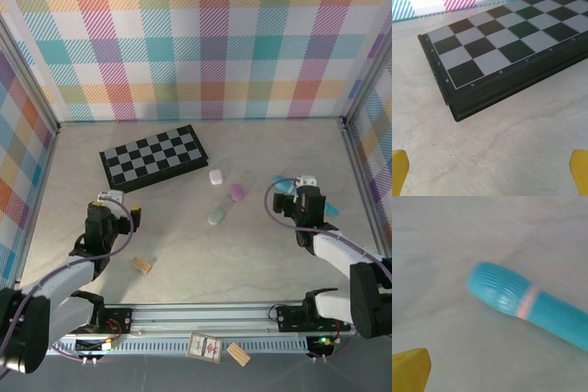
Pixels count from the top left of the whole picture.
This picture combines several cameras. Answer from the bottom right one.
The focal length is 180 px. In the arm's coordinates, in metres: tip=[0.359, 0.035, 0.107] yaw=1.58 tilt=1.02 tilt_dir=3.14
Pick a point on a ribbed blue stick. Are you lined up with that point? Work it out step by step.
Ribbed blue stick: pixel (554, 314)
Where the gripper would land if lowered straight down: (516, 377)
Gap right in the picture ≈ 0.034 m
Gap up in the picture ≈ 0.049 m
Picture right, in the arm's axes = (cos(yaw), sin(yaw)) = (cos(1.58), sin(1.58)) = (-0.009, 1.000)
Picture up, in the arm's axes = (-sin(yaw), cos(yaw)) = (-1.000, -0.009)
Move = gap right · picture right + gap up · picture up = 0.034 · (-0.009, 1.000) + 0.049 · (-1.000, -0.009) = (-0.049, 0.034) m
Target = tip + move = (0.359, 0.035) + (-0.049, 0.034) = (0.310, 0.069) m
Length of the move = √((-0.049)² + 0.034²) = 0.060 m
Lined up (within 0.02 m)? 0.060 ≥ 0.02, so no
